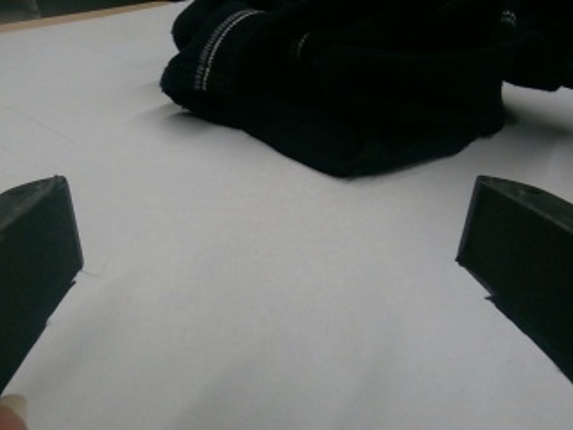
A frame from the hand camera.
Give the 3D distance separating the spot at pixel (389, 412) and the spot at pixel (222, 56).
~22.1 cm

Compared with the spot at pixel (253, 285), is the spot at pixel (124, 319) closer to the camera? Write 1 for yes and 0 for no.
1

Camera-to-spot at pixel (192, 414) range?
~11.9 cm

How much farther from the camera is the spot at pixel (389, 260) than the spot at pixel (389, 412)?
~5.7 cm

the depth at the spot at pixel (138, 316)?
~14.2 cm

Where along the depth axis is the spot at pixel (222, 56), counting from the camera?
~25.1 cm

